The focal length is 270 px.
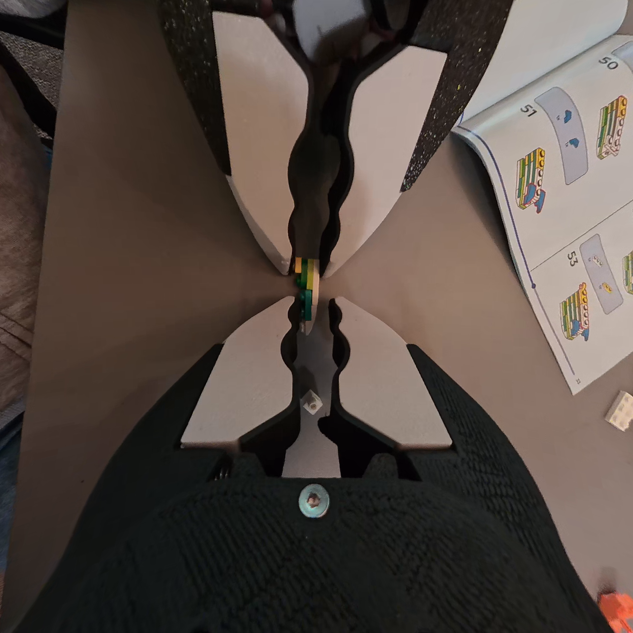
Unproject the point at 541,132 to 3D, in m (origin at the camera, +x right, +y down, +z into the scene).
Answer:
(0.126, -0.104, 0.149)

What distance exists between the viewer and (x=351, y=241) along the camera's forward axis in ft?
0.395

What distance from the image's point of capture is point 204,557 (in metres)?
0.043

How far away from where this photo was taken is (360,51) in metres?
0.089

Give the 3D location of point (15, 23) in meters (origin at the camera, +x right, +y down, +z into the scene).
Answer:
(-0.162, -0.158, 0.143)

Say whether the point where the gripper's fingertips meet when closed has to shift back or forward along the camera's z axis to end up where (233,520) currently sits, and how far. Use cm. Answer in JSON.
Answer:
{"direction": "back", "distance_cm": 9.7}

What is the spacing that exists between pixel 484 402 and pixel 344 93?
18.6 cm

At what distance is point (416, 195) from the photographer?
0.509ft

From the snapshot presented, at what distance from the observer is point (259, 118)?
85 millimetres

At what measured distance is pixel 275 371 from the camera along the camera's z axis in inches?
3.28

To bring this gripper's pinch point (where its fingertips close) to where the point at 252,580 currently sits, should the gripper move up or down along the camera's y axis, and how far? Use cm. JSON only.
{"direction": "down", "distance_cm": 4.9}

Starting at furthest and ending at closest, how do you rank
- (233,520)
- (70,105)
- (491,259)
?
(491,259)
(70,105)
(233,520)

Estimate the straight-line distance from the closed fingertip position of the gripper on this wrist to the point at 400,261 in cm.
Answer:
5.7

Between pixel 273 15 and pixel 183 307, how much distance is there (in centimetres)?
11.8

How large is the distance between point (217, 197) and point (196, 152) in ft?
0.077

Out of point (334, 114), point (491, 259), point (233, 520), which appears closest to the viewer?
point (233, 520)

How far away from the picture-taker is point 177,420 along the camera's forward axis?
6.8cm

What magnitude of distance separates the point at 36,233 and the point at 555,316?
33.9 centimetres

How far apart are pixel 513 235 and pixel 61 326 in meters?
0.254

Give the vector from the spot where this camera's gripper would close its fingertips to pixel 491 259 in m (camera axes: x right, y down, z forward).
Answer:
(0.110, -0.028, 0.022)

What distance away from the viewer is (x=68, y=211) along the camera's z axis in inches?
5.04

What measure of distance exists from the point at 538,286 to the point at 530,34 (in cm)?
14.2

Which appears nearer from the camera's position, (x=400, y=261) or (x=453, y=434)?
(x=453, y=434)

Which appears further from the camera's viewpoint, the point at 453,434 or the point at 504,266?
the point at 504,266

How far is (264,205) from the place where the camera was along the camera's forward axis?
0.346ft

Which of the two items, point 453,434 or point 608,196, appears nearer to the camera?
point 453,434

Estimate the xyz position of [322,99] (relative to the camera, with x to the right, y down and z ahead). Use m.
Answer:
(0.003, -0.116, 0.141)
